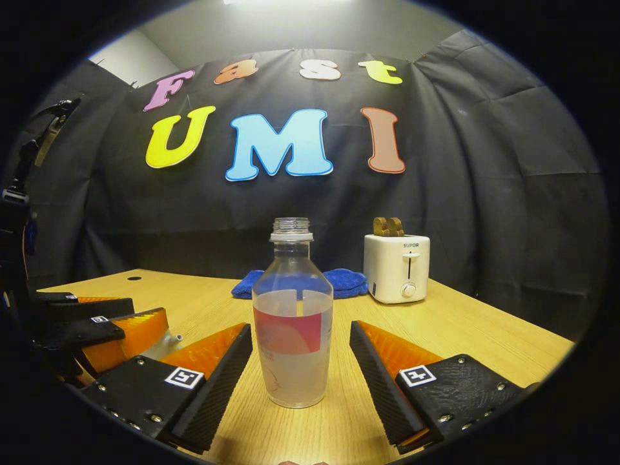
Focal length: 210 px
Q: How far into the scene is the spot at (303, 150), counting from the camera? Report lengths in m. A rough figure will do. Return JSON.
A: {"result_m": 0.63}
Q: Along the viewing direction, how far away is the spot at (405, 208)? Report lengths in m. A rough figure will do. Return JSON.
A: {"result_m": 0.64}
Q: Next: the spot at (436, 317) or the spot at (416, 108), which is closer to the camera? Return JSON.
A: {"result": "spot at (436, 317)"}
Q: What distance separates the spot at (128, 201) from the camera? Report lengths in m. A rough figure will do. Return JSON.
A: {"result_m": 0.64}
